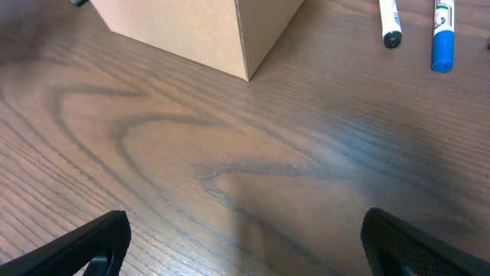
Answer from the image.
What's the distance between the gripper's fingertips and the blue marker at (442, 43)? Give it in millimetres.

248 millimetres, roughly.

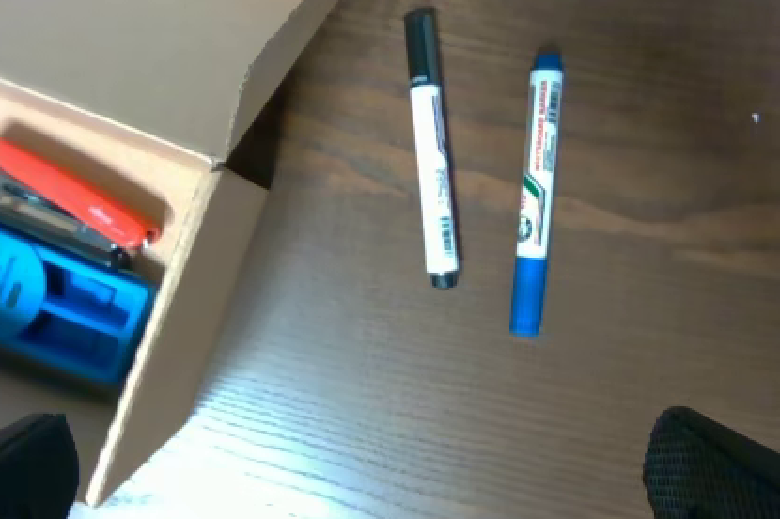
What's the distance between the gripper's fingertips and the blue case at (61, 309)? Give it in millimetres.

247 millimetres, roughly.

